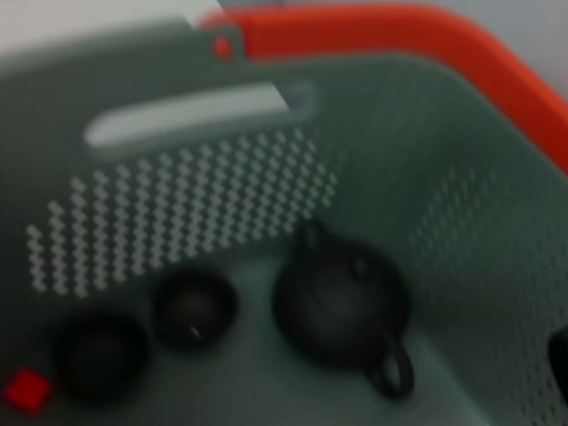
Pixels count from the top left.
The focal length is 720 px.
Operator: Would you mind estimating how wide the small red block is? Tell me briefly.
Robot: The small red block is roughly 2.1 cm across.
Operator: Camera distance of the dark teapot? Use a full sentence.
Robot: Seen from the camera, the dark teapot lies at a depth of 39.2 cm.
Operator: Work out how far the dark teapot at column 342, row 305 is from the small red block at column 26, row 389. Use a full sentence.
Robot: The estimated distance from the small red block to the dark teapot is 16.1 cm.
